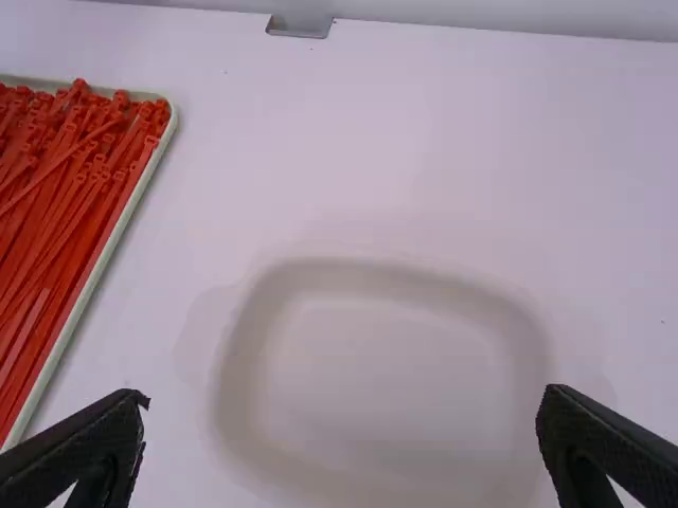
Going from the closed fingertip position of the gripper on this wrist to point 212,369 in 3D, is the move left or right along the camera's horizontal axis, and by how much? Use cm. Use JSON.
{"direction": "left", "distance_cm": 7.3}

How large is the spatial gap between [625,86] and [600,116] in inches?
1.66

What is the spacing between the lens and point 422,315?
0.905 ft

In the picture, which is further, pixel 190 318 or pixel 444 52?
pixel 444 52

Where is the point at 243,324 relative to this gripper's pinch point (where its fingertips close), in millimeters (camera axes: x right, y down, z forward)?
(-61, 5, 161)

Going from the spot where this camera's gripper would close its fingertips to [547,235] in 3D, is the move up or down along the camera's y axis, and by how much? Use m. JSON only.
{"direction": "up", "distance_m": 0.052}

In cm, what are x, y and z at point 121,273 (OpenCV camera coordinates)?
(-16.6, 1.1, 31.3)

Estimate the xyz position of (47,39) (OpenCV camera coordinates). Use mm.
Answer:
(-313, -234, 440)

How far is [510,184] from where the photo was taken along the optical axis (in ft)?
1.03

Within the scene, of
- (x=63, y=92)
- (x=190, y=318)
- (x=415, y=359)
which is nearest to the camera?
(x=415, y=359)

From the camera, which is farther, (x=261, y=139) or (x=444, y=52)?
(x=444, y=52)

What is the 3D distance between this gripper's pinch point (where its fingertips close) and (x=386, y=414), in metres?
0.17

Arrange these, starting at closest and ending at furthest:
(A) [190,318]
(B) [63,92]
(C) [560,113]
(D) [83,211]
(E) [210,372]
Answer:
(E) [210,372] < (A) [190,318] < (D) [83,211] < (C) [560,113] < (B) [63,92]

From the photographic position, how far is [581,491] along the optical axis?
80 millimetres

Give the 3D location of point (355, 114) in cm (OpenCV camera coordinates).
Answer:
(1.3, -12.4, 35.8)

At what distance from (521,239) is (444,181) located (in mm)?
72

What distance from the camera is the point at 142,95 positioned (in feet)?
1.23

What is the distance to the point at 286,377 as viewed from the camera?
267mm

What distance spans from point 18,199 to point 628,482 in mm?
404

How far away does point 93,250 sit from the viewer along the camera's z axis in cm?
31.3

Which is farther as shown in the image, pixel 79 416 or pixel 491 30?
pixel 491 30

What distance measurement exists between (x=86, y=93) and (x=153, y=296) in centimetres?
21.5

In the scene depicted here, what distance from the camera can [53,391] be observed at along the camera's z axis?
279mm

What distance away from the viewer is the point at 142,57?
1.360 ft

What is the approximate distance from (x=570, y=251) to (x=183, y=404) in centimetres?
28.1

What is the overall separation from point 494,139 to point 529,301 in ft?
0.45

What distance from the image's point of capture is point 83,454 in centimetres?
7.4
